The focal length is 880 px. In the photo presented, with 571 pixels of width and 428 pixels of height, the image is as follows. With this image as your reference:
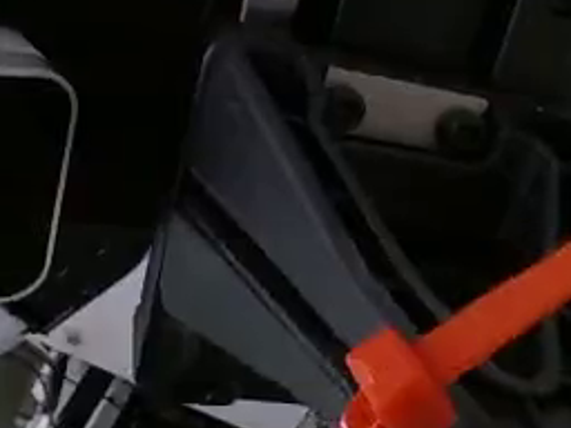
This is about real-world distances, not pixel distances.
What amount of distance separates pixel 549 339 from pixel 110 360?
32.88 inches

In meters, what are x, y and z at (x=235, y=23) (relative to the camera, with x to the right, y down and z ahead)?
(-0.008, -0.033, 0.148)

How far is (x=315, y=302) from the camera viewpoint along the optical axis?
0.113 metres

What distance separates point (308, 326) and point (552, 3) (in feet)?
0.237

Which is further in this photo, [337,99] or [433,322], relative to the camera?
[337,99]

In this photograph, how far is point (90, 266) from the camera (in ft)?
0.823

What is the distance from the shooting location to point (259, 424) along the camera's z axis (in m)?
0.954

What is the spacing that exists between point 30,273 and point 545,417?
9.2 cm

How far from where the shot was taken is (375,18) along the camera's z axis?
0.151 m

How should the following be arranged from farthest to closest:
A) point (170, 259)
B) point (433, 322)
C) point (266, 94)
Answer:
point (170, 259) > point (266, 94) > point (433, 322)

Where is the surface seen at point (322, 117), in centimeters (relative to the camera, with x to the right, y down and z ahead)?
(0.6, -1.5, 13.1)

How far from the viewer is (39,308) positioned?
0.871ft

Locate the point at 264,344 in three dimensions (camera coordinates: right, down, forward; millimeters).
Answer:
(-3, 18, 124)

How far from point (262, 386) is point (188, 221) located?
1.72 inches

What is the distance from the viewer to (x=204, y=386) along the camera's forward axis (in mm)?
168

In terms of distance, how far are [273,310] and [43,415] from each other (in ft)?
6.361

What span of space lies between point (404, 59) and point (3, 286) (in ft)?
0.259

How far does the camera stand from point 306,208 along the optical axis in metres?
0.115

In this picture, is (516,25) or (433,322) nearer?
(433,322)

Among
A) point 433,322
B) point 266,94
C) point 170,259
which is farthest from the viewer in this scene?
point 170,259

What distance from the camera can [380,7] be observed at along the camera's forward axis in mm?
150

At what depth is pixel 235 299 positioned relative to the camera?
13.1 centimetres
